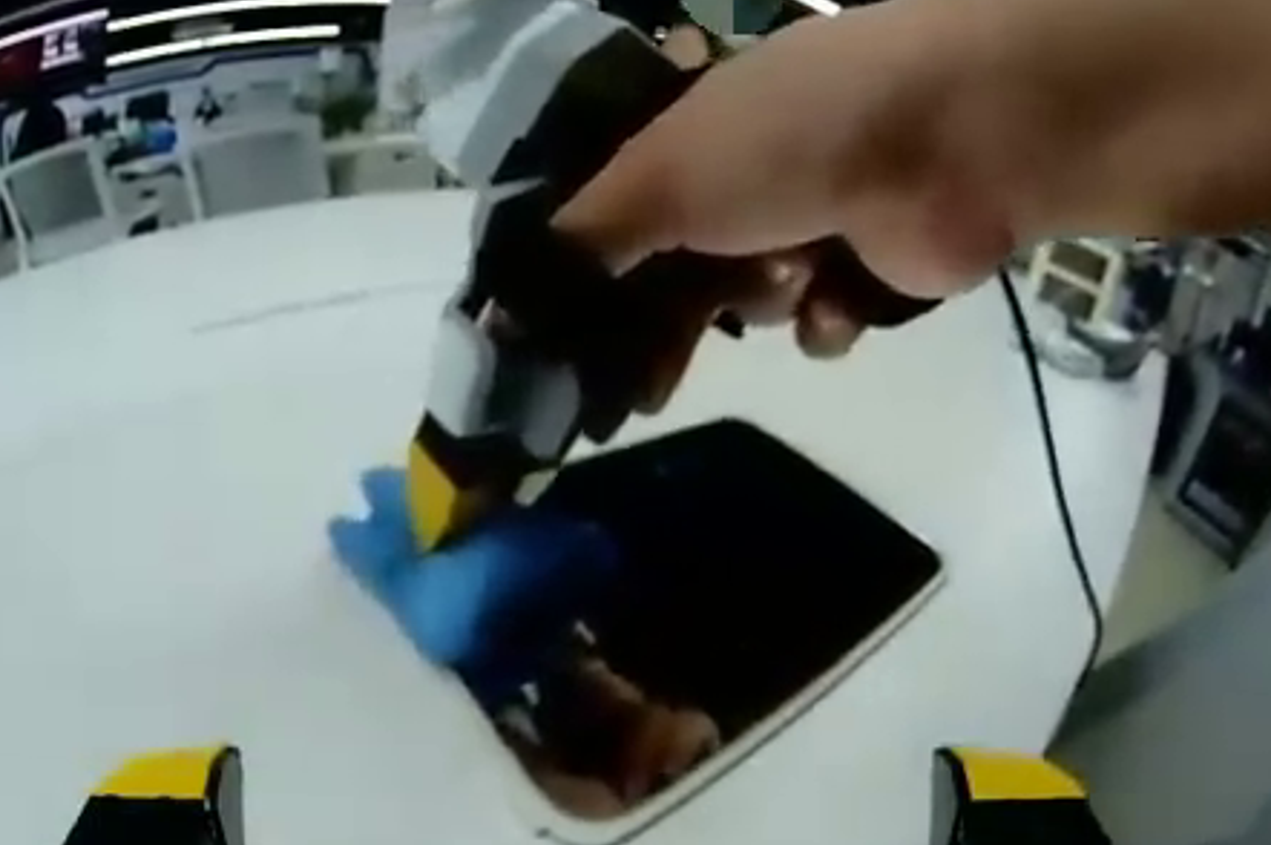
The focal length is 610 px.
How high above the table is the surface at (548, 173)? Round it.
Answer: approximately 0.15m
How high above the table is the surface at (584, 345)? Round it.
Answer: approximately 0.11m
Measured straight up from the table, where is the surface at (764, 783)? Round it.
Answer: approximately 0.00m
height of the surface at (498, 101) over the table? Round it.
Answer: approximately 0.17m
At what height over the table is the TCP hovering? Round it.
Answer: approximately 0.06m
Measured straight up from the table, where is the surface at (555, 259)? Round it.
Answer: approximately 0.13m
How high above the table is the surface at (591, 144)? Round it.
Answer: approximately 0.16m
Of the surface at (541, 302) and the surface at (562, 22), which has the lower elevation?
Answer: the surface at (541, 302)
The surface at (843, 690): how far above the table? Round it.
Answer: approximately 0.00m
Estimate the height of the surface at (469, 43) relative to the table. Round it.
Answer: approximately 0.19m
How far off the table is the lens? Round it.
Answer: approximately 0.17m
